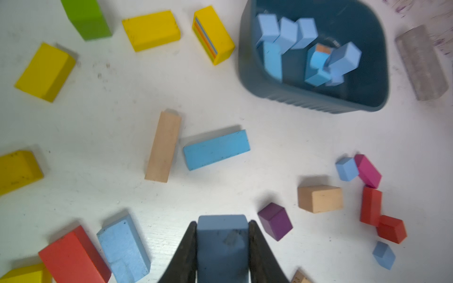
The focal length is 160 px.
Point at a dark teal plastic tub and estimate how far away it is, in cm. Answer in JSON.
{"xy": [346, 21], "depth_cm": 26.7}
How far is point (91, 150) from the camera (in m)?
0.17
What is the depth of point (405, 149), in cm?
35.9
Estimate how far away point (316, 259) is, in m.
0.25
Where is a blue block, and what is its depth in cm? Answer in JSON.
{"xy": [121, 245], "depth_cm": 16.1}
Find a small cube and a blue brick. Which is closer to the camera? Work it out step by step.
Small cube: at (272, 215), depth ≈ 20.6 cm
Blue brick: at (384, 255), depth ≈ 28.3 cm
Depths: 20.6 < 28.3
Closer: small cube
